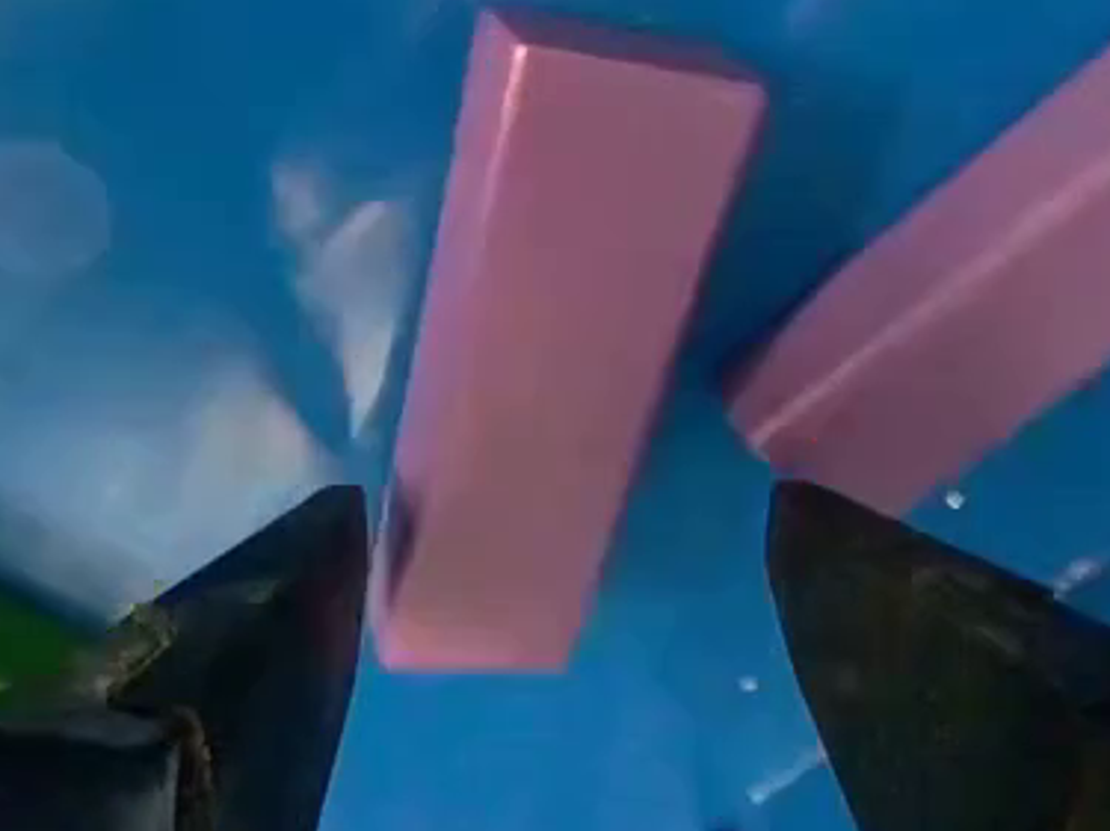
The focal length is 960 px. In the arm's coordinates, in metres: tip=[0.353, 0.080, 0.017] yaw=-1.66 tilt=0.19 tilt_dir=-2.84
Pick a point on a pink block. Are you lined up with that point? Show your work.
Pink block: pixel (557, 329)
Where the gripper would land: (578, 519)
Gap right in the image: about -0.003 m
Gap up in the image: about 0.025 m
Image right, in the arm's axes = (cos(yaw), sin(yaw)) = (cos(-1.66), sin(-1.66)) = (-0.089, -0.996)
Image up, in the arm's axes = (-sin(yaw), cos(yaw)) = (0.996, -0.089)
Move = gap right * image right + gap up * image up = -0.003 * (-0.089, -0.996) + 0.025 * (0.996, -0.089) = (0.025, 0.001) m
Target = tip + move = (0.353, 0.080) + (0.025, 0.001) = (0.378, 0.081) m
Distance to move = sqrt(0.025^2 + 0.001^2) = 0.025 m
Lined up (within 0.02 m)? 0.025 >= 0.02, so no
